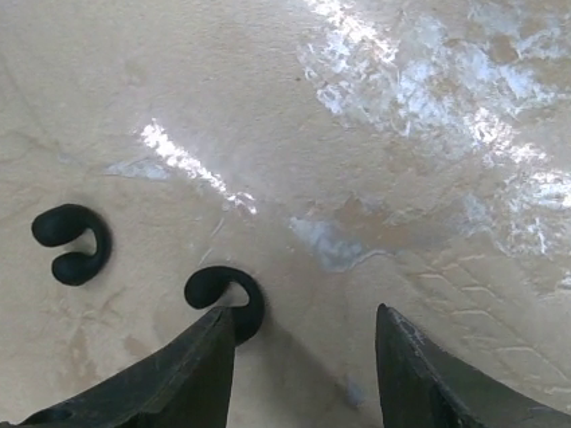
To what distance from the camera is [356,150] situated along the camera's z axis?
0.521ft

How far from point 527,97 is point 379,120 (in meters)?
0.04

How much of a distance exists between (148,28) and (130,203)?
0.187 feet

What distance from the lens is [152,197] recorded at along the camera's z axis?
0.18m

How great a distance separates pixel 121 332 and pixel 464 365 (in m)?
0.13

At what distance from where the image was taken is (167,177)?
17.7cm

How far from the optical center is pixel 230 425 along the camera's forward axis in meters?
0.17

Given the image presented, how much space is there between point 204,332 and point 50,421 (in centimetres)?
5.1

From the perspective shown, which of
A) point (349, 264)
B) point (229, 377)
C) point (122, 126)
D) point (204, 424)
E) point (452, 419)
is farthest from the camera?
point (122, 126)

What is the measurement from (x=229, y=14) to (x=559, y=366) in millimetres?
144

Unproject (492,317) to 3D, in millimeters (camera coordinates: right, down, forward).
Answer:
(60, 30, 149)

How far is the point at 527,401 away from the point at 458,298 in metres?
0.07

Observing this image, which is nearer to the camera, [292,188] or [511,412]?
[511,412]

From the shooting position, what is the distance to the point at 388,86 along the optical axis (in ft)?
0.51

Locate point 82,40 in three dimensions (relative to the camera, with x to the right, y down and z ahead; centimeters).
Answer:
(-6.8, -5.8, 18.4)

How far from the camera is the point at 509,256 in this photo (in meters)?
0.15

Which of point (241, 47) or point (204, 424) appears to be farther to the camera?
point (241, 47)

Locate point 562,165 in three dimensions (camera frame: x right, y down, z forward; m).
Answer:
(0.076, -0.013, 0.142)

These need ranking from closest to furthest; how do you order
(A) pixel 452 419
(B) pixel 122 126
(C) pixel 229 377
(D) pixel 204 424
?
(A) pixel 452 419 < (D) pixel 204 424 < (C) pixel 229 377 < (B) pixel 122 126

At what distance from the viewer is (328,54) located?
16.0 cm

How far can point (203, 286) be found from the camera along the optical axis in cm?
16.7

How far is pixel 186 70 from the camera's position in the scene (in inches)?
6.84

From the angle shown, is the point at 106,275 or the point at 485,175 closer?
the point at 485,175
